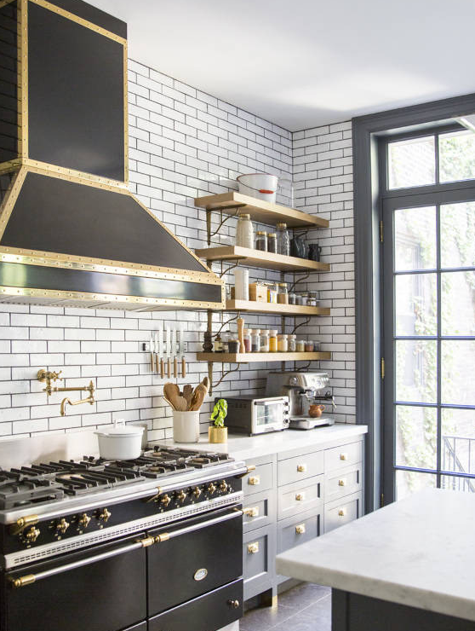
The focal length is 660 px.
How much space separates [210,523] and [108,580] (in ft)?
2.20

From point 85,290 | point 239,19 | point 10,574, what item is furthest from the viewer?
point 239,19

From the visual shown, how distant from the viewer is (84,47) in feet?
10.9

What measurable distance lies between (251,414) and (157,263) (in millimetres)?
1460

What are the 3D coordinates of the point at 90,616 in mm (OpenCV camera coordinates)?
(-608, 1247, 2690)

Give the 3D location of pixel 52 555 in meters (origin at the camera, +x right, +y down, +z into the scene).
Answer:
(-0.73, 0.94, 2.56)

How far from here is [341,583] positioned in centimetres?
173

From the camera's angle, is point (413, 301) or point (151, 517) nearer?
point (151, 517)

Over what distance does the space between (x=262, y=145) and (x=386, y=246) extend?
48.9 inches

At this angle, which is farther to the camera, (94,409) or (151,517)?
(94,409)

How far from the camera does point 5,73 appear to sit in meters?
3.08

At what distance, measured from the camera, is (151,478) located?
3012mm

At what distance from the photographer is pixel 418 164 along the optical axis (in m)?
5.03

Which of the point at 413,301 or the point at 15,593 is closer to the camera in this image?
the point at 15,593

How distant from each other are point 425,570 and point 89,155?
2.46 meters

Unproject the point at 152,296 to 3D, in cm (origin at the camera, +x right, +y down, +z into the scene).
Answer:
(-41, -9, 321)

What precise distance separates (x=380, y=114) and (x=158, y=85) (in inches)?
69.8

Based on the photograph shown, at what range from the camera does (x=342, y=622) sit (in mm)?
1929

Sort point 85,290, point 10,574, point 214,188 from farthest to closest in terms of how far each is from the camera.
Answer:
point 214,188
point 85,290
point 10,574

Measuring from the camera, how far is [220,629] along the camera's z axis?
11.1 feet

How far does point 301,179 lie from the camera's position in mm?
5496

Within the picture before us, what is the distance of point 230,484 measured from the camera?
3469 mm

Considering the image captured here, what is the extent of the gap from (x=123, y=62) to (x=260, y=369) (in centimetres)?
247
